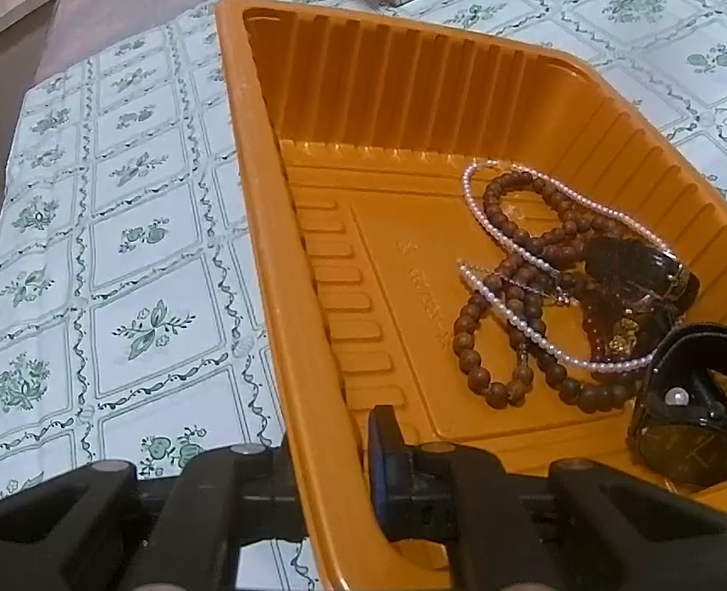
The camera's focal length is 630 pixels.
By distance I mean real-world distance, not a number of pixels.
The segment joining the spot at (x=294, y=235) and the spot at (x=574, y=13) has a length of 37.5cm.
The depth of the spot at (x=463, y=478) is 9.1cm.
The estimated depth of the spot at (x=574, y=13) from the camera is 42.6cm.
From the viewpoint of this photo, the spot at (x=294, y=235) is 16.1cm away.
Behind the spot at (x=726, y=403), at a greater camera distance, sits the spot at (x=147, y=127), by 30.9cm.
The camera is separated from the spot at (x=497, y=228) by 28.1cm.
